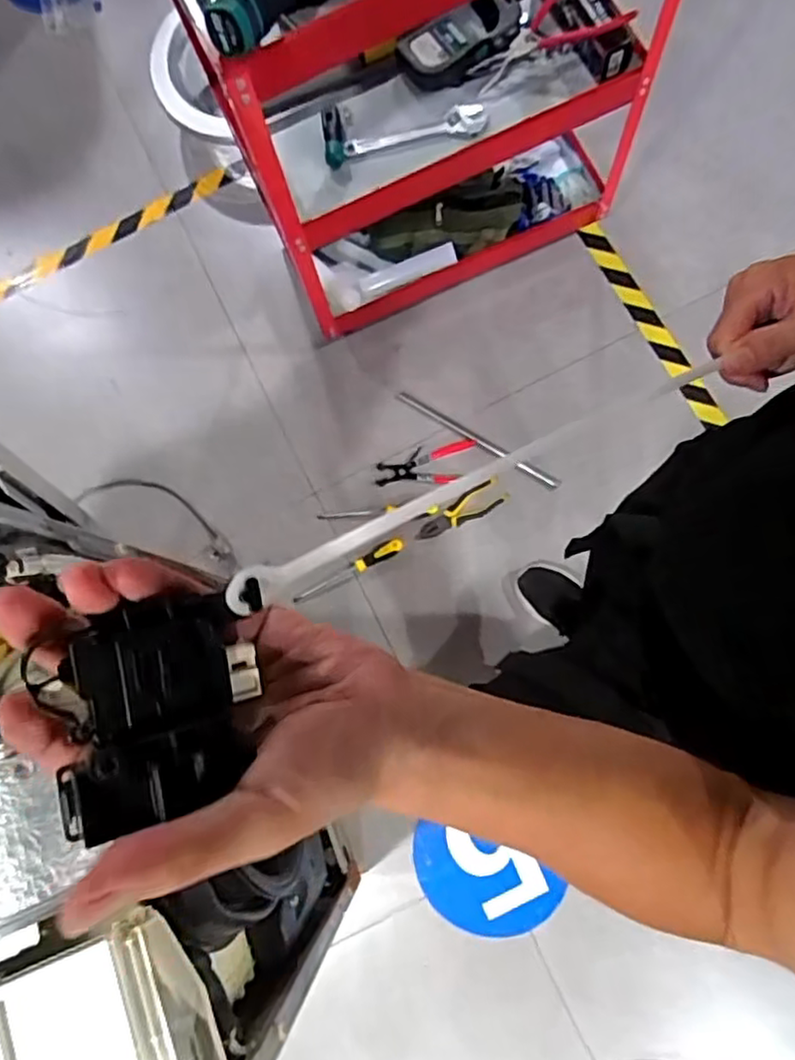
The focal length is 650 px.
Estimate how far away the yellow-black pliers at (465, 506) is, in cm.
129.7
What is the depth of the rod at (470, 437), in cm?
134.1
